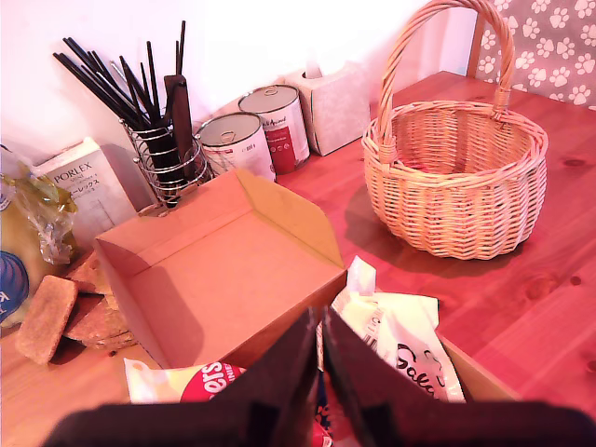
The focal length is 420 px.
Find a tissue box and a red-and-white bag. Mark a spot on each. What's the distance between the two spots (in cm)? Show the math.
Tissue box: pixel (340, 103), depth ≈ 70.3 cm
Red-and-white bag: pixel (182, 382), depth ≈ 33.5 cm
Gap across the image ≈ 36.5 cm
Depth gap = 70.3 - 33.5 = 36.8 cm
Straight-line distance = sqrt(gap across the image^2 + depth gap^2) = sqrt(36.5^2 + 36.8^2) = 51.8 cm
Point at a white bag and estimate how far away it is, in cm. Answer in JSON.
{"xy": [400, 340], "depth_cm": 34.6}
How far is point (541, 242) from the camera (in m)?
0.497
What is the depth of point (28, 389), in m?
0.471
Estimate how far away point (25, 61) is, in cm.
51.4
